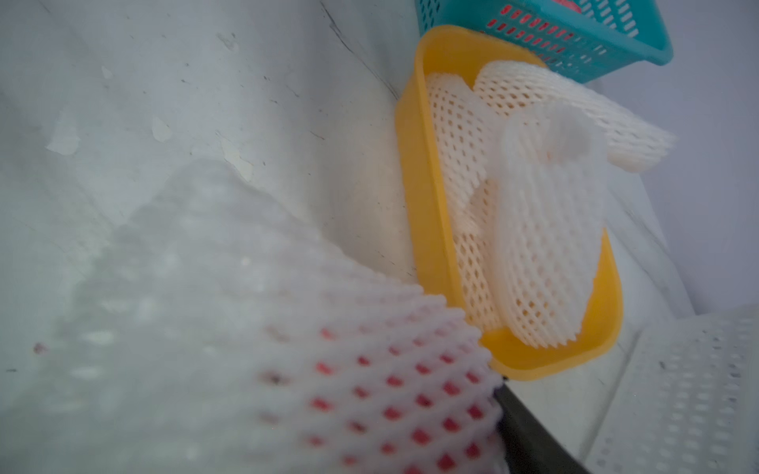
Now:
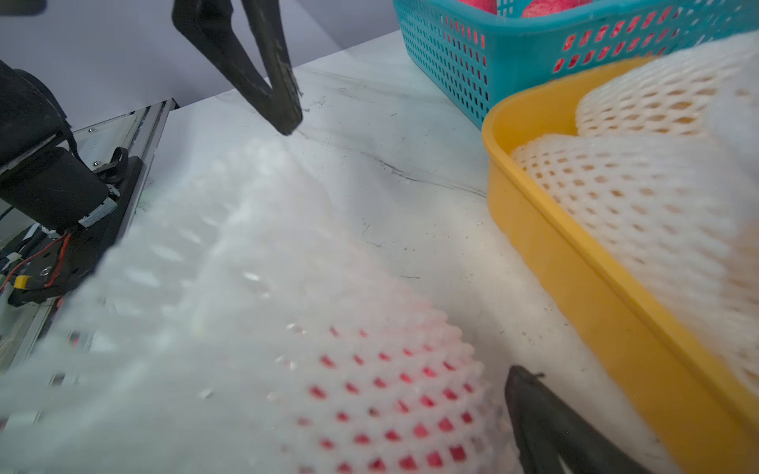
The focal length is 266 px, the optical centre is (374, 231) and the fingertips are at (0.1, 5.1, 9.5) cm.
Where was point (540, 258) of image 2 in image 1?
[409, 161]
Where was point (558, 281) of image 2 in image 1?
[411, 179]
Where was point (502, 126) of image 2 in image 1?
[434, 48]
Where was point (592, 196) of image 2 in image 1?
[451, 135]
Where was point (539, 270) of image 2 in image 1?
[405, 168]
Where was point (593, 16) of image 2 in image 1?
[525, 4]
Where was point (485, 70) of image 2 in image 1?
out of view
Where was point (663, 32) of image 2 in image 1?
[554, 45]
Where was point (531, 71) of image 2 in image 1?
[475, 13]
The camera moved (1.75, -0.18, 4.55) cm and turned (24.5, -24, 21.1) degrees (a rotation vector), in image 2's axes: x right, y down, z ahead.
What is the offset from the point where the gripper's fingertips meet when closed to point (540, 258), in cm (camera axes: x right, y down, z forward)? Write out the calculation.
Same point in image 1: (409, 161)
Lens distortion: small, but non-square pixels can throw off triangulation
Estimated depth ≈ 14.4 cm
Right of the camera ≈ 9.0 cm
Down from the camera ≈ 1.3 cm
Offset = (right, down, depth) - fingertips = (9.0, 1.3, 14.4) - (0.1, 5.1, 9.5) = (8.9, -3.8, 4.9) cm
If I closed now, would that point be between the fingertips? no
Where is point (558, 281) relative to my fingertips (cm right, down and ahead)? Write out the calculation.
Same point in image 1: (411, 179)
Lens distortion: small, but non-square pixels can throw off triangulation
Estimated depth ≈ 13.4 cm
Right of the camera ≈ 9.3 cm
Down from the camera ≈ 2.3 cm
Offset = (right, down, depth) - fingertips = (9.3, 2.3, 13.4) - (0.1, 5.1, 9.5) = (9.2, -2.8, 3.9) cm
If I closed now, would that point be between the fingertips? no
